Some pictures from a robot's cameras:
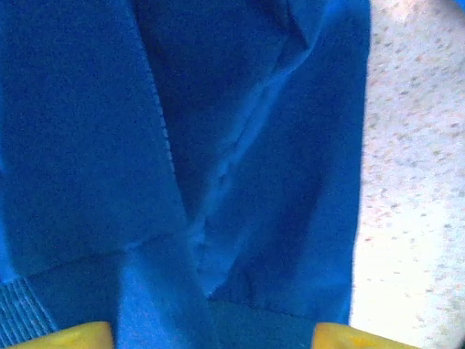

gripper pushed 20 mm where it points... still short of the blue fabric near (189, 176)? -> Yep.
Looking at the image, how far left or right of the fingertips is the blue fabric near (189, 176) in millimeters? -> 8 mm to the left.
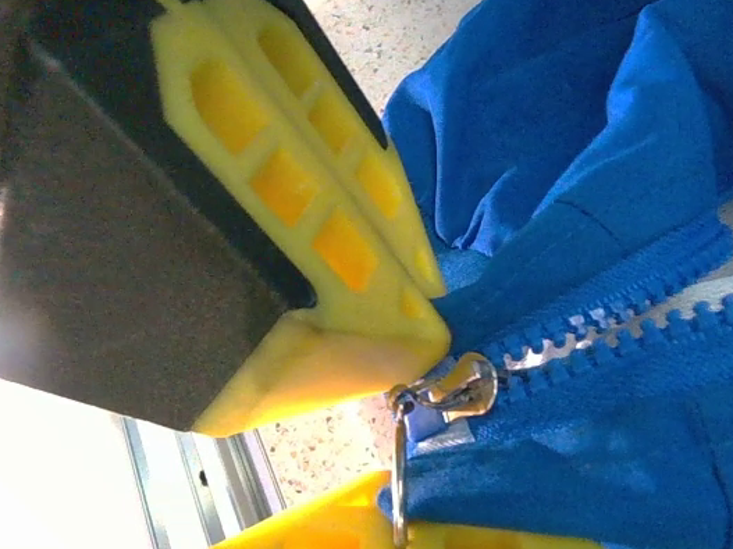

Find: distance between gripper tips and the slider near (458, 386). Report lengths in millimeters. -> Roughly 22 mm.
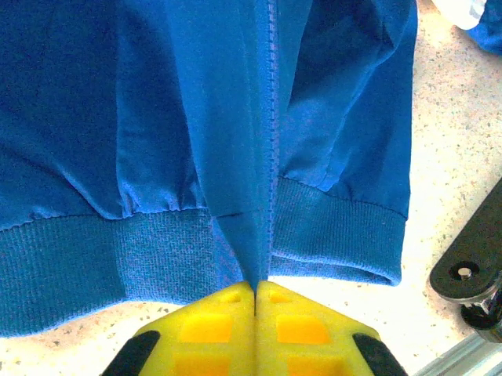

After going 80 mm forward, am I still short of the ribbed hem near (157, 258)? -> Nope.
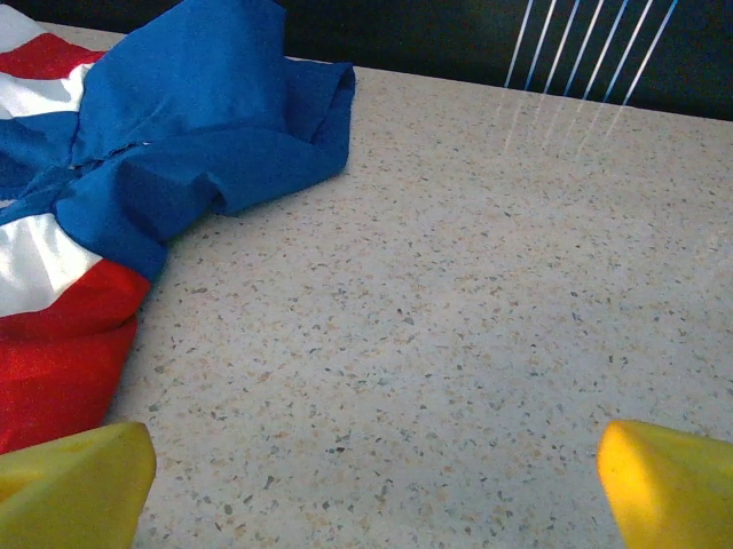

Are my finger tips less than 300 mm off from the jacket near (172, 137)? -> Yep.
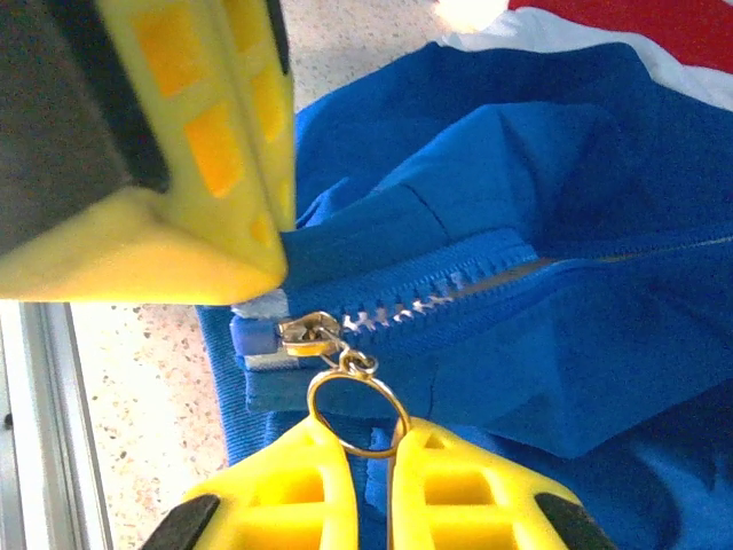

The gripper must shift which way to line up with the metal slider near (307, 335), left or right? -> Left.
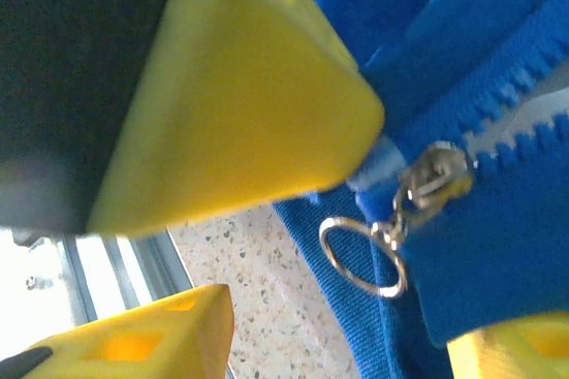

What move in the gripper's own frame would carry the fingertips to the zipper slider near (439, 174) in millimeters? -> 16 mm to the right; 41 mm up; 12 mm back.
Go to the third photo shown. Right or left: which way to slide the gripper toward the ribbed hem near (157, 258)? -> Left.
